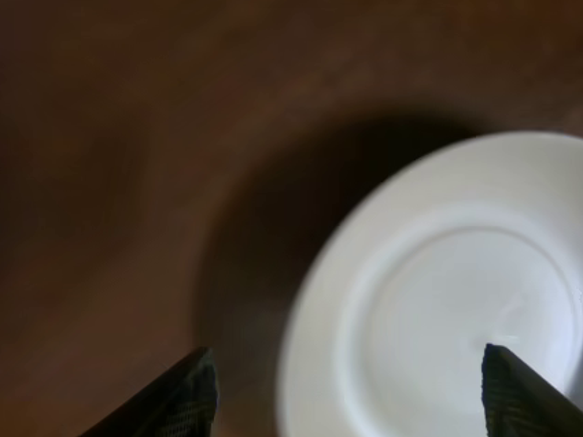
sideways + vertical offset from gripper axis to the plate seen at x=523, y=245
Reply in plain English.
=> The in-plane displacement from the gripper axis to the plate seen at x=523, y=245 amounts to 9.3 cm to the right and 4.1 cm down.
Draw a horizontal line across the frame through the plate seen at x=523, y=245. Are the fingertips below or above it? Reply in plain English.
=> The fingertips appear below the plate seen at x=523, y=245 in the frame.
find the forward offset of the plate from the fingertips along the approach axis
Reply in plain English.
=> Along the gripper's pointing direction, the plate lies ahead of the fingertips by 12.7 cm.
